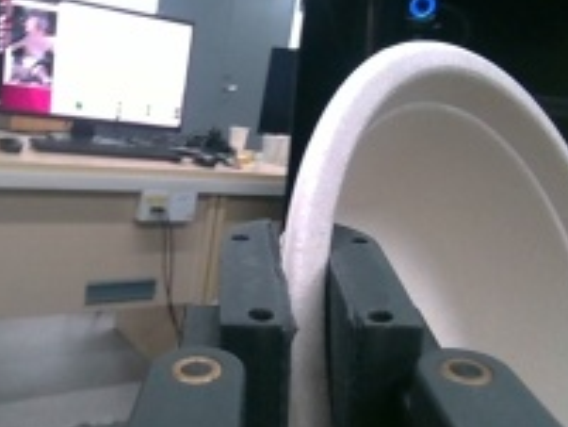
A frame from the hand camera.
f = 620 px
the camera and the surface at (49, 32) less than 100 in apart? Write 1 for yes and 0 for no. 1
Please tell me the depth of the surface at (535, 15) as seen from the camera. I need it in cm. 141.4 cm
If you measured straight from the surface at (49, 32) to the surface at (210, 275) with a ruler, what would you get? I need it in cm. 85.3 cm
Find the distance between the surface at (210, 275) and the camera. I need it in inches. 73.6 in
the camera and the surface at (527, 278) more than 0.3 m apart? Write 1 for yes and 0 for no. 0
